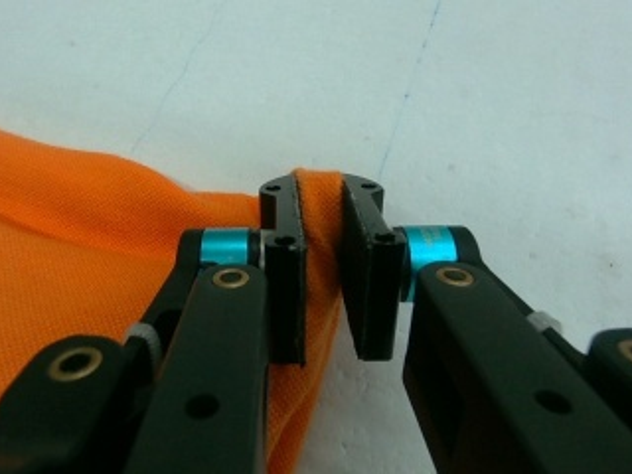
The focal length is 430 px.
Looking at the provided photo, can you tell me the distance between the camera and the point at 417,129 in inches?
5.16

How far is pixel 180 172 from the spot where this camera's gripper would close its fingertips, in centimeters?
4.9

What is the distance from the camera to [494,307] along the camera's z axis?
6.9 cm

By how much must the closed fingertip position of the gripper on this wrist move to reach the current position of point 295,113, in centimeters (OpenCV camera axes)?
(-0.7, -4.5, 2.0)

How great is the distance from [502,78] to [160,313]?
0.410ft

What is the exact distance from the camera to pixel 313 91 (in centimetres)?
13.6

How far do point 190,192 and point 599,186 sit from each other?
113 mm

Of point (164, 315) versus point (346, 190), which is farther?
point (346, 190)

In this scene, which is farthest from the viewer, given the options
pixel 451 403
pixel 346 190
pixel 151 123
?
pixel 151 123

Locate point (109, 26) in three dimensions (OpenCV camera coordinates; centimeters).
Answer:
(-7.3, -7.5, 14.6)

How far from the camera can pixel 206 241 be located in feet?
0.28

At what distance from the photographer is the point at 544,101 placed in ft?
0.44

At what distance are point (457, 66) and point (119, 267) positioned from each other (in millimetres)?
118

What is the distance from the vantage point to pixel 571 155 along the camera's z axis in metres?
0.13

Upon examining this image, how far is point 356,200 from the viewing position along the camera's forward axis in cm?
9.5

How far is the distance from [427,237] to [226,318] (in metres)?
0.04

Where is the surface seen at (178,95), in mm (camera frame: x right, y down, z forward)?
(-44, -45, 135)

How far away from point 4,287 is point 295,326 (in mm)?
74

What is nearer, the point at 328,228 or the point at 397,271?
the point at 397,271

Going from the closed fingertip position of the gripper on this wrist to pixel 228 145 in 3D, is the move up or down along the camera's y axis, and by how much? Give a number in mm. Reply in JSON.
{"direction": "up", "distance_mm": 34}

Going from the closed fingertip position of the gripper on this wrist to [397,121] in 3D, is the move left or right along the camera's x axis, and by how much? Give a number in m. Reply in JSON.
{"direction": "right", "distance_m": 0.024}

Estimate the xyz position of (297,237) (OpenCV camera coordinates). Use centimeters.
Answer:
(-0.4, 0.0, 8.3)

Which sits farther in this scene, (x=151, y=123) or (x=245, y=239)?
(x=151, y=123)

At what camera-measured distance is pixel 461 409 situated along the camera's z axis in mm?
65

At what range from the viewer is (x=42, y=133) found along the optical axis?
129mm

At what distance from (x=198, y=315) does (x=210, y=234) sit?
0.03 meters

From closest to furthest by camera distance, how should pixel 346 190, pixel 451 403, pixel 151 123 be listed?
pixel 451 403, pixel 346 190, pixel 151 123
